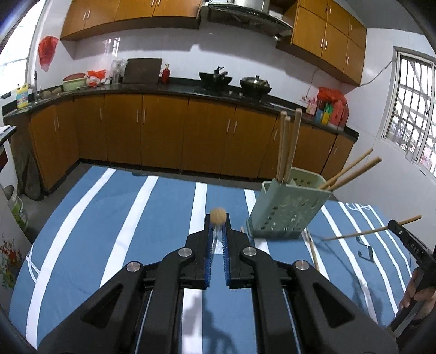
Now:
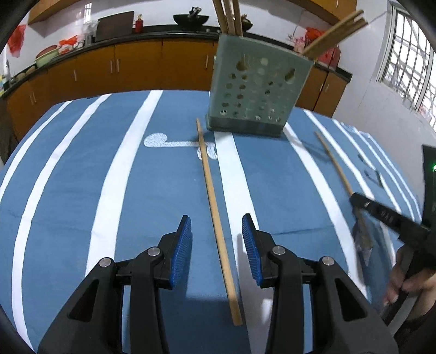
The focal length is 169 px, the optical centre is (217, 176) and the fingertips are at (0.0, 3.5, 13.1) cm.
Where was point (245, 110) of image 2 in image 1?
[278, 226]
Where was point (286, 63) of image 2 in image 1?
[314, 197]
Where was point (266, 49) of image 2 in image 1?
[303, 191]
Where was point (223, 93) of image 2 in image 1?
[266, 217]
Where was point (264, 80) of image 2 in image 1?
[296, 208]
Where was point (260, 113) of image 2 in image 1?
[288, 226]
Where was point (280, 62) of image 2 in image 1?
[310, 197]
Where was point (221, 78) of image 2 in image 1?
[268, 209]
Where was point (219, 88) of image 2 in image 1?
[264, 214]
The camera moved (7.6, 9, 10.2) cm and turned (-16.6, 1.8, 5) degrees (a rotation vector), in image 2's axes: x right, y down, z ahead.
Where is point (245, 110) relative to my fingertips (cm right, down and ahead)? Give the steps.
Match in image 1: (278, 226)
Lens distortion: too large to triangulate
Estimated depth: about 22.7 cm
Right of the camera: about 4.0 cm
Down from the camera: about -9.4 cm
Offset = (right, down, depth) - fingertips = (4.0, -9.4, 22.7) - (0.0, 3.5, 13.1) = (4.0, -12.9, 9.6) cm
Is that point where the fingertips would close? no
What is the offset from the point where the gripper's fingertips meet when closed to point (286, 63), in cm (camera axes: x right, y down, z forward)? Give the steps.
Match in image 1: (314, 197)
Lens distortion: too large to triangulate
Estimated depth: about 16.7 cm
Right of the camera: about 8.8 cm
Down from the camera: about -14.5 cm
Offset = (right, down, depth) - fingertips = (8.8, -14.5, 16.7) - (0.0, 3.5, 13.1) = (8.8, -18.0, 3.6) cm
Is that point where the fingertips would close? no
